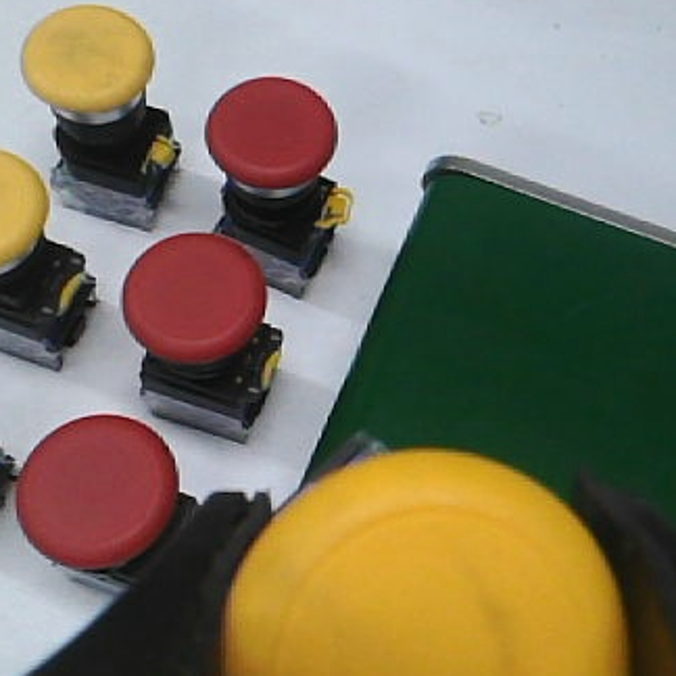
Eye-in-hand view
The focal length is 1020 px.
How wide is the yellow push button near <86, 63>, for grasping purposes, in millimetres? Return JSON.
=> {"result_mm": 37}
